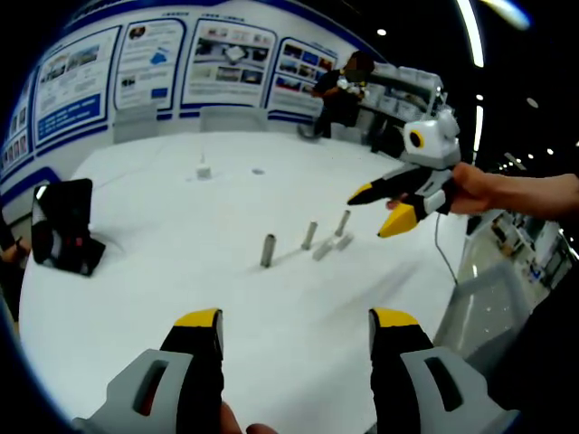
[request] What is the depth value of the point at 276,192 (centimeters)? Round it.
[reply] about 48 centimeters
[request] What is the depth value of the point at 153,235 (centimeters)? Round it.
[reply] about 27 centimeters
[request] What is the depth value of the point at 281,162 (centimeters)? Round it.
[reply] about 68 centimeters
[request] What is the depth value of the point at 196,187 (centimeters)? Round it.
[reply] about 42 centimeters
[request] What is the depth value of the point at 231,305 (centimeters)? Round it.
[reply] about 22 centimeters
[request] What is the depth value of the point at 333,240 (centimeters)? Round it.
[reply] about 37 centimeters
